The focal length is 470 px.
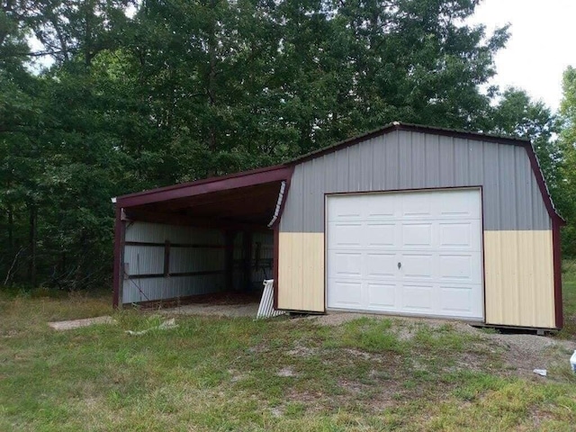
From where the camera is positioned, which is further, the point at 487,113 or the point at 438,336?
the point at 487,113

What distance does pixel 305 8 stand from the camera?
17938 millimetres

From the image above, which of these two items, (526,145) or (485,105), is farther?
(485,105)

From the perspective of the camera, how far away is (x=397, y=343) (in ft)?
19.4

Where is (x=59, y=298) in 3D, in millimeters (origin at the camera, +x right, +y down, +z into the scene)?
(-5566, 2009, 11500)

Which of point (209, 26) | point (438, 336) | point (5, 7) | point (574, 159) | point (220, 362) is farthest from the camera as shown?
point (574, 159)

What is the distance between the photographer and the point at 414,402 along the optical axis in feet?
12.9

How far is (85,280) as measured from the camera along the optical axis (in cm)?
1349

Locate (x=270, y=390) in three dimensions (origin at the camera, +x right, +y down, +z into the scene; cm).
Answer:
(-16, 159, 430)

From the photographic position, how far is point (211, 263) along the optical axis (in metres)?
12.9

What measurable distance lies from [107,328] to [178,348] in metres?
2.02

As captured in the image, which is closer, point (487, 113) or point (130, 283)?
point (130, 283)

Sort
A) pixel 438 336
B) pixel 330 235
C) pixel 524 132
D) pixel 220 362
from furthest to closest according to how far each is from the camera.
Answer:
1. pixel 524 132
2. pixel 330 235
3. pixel 438 336
4. pixel 220 362

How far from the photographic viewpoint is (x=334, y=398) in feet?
13.4

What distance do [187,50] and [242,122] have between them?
118 inches

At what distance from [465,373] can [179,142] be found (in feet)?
37.8

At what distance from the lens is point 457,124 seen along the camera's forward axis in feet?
53.7

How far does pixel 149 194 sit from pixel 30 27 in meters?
7.59

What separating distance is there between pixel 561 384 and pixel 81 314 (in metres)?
7.86

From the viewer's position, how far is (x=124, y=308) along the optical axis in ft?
30.7

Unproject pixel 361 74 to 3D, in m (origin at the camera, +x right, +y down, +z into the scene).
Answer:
(2.62, -5.06, 16.81)

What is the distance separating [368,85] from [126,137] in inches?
328

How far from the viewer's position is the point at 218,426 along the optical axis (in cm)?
351
